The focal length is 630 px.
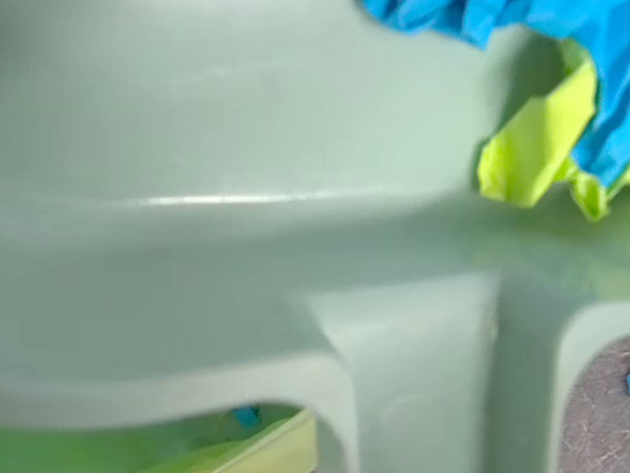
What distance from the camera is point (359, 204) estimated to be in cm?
9.3

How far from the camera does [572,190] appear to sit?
0.098 m

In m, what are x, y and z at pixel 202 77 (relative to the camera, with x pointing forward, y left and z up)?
(0.084, 0.014, 0.018)

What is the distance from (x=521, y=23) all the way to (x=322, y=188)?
3.6 cm

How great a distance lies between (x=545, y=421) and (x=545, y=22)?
0.176 ft

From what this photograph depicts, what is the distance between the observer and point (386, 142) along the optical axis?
3.70 inches

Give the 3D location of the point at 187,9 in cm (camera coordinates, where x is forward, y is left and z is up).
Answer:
(8.2, 1.5, 2.5)

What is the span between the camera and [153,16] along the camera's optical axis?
3.19 inches

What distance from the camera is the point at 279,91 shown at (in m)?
0.088

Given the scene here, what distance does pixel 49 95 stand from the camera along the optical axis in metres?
0.079

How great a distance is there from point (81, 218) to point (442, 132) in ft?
0.171

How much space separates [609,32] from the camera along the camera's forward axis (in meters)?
0.097

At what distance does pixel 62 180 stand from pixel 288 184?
1.14 inches

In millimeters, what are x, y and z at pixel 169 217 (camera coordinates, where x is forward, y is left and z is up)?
(84, 19, 2)

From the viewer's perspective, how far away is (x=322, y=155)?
9.1cm

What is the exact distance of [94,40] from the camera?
0.079 m
